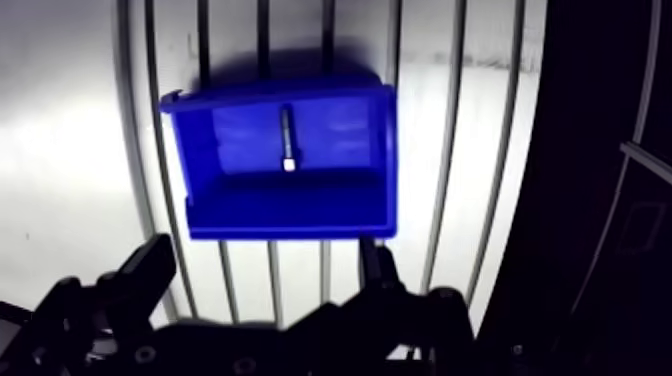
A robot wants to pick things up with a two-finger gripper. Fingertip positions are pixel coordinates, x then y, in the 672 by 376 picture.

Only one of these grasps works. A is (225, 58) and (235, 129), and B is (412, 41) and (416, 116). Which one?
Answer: A

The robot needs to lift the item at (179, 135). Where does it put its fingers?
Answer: [[273, 61], [279, 117]]

